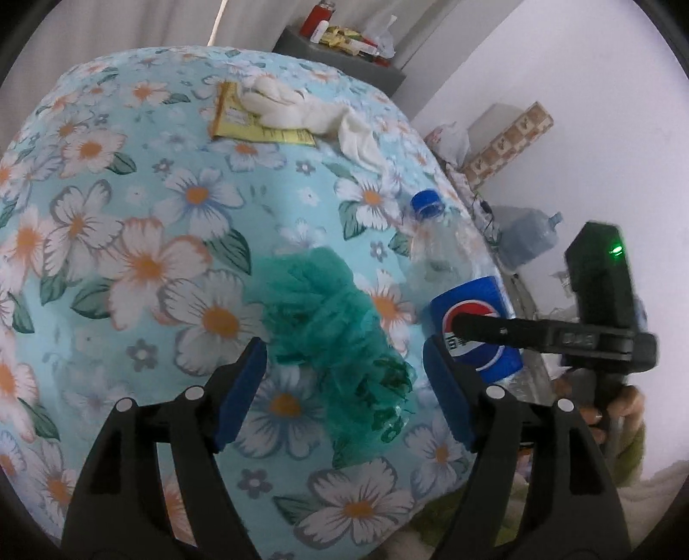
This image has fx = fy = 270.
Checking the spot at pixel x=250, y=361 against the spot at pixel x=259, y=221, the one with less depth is the spot at pixel x=250, y=361.
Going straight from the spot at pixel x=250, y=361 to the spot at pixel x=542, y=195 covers 175.0 centimetres.
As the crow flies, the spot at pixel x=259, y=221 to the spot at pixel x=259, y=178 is 4.3 centimetres.
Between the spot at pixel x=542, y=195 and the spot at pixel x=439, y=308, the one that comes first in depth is the spot at pixel x=439, y=308.
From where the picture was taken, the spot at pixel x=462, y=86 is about 102.6 centimetres away.
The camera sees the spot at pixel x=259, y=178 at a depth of 19.2 centimetres.
